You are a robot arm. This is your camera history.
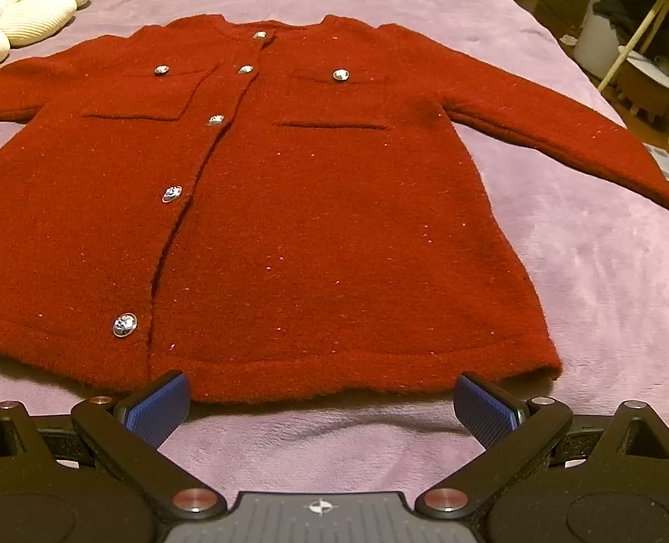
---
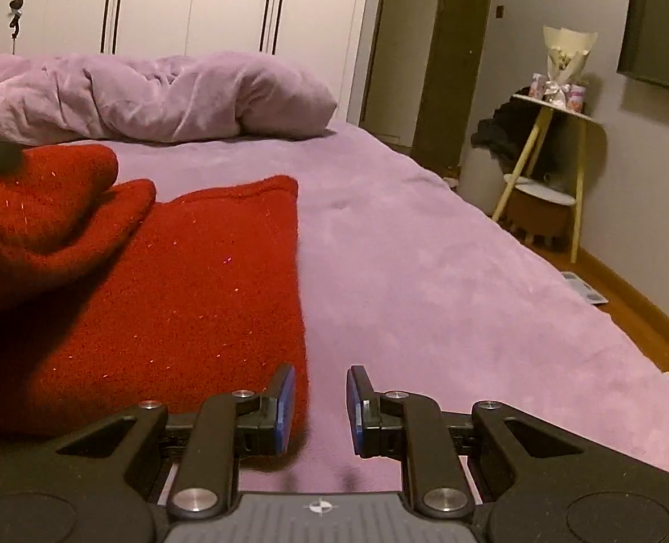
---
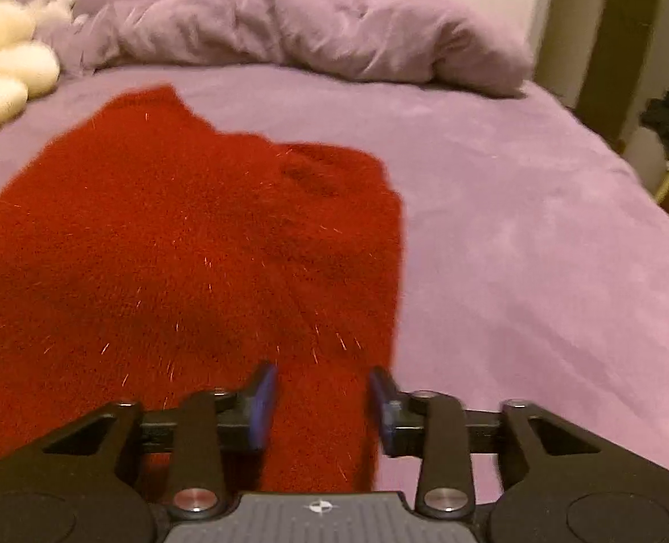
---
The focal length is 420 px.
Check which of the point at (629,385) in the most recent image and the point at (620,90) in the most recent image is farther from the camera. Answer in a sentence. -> That's the point at (620,90) in the most recent image.
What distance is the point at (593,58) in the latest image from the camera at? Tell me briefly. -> About 272.9 cm from the camera.
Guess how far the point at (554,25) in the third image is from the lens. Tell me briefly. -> Looks like 277.4 cm.
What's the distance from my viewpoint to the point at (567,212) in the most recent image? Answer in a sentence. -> The depth is 38.2 cm.
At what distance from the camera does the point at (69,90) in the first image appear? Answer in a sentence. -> Its depth is about 40.9 cm.
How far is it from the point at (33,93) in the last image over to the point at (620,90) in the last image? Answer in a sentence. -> The distance is about 335.6 cm.
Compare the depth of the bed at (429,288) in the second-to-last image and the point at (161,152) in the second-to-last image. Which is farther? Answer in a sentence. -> The point at (161,152) in the second-to-last image is the farther one.
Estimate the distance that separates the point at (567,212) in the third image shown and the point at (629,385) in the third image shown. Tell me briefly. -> roughly 22.0 cm
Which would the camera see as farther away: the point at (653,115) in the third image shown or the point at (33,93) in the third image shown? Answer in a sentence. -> The point at (653,115) in the third image shown is further.
